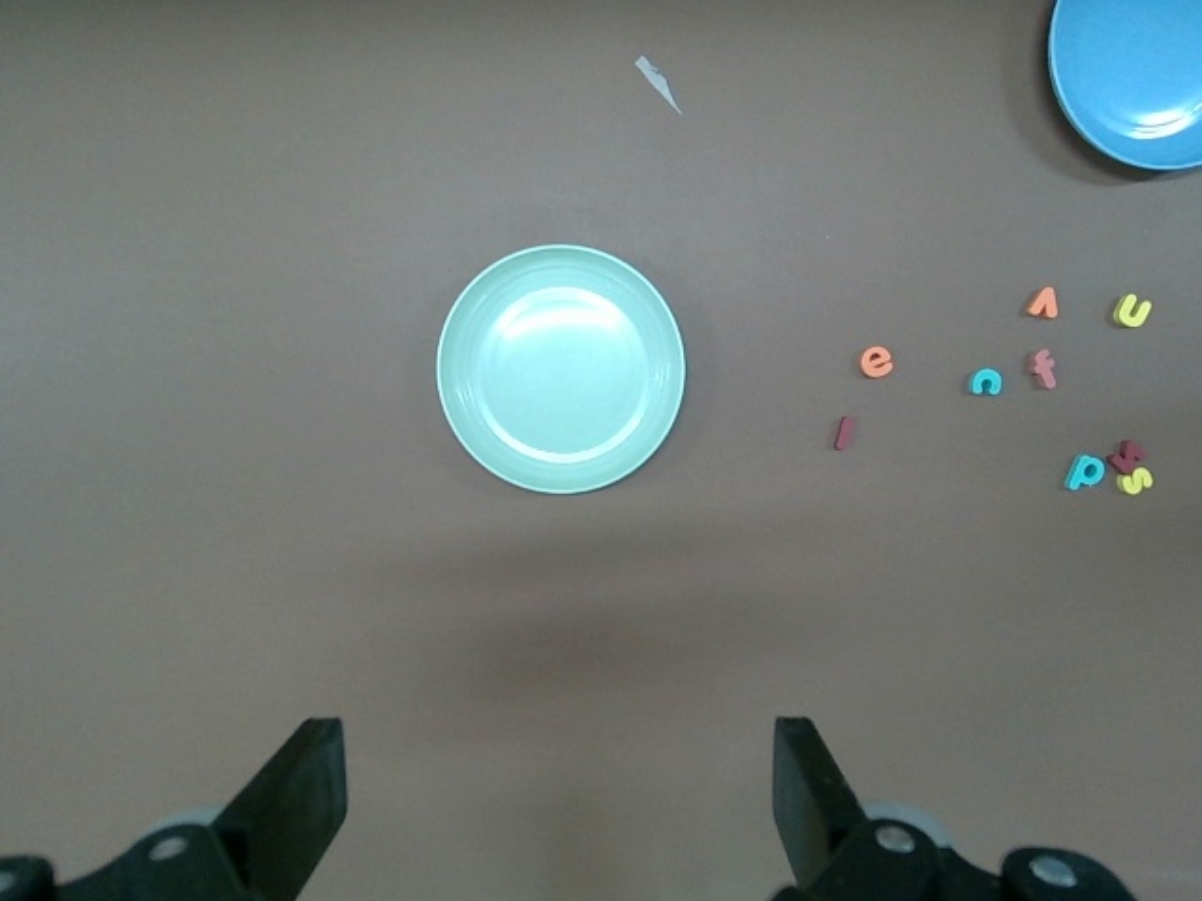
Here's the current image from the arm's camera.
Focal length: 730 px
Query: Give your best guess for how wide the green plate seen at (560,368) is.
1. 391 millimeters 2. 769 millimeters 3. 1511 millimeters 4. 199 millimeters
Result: 4. 199 millimeters
